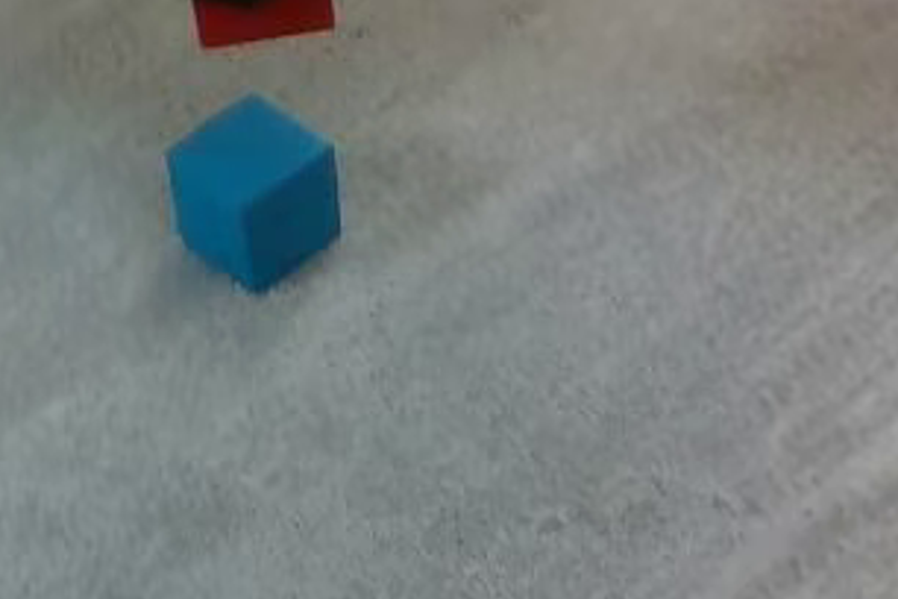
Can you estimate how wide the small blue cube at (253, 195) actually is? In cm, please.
6 centimeters.
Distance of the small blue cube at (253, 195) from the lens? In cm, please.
54 centimeters.
